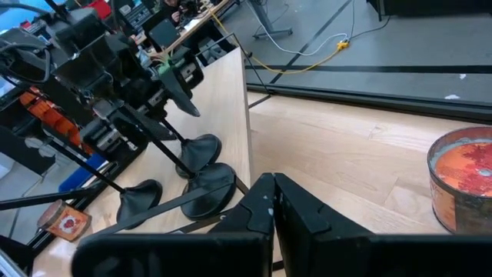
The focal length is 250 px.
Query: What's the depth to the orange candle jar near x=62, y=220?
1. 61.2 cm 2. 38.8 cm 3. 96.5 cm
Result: 1
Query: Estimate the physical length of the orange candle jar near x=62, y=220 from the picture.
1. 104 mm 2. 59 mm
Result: 1
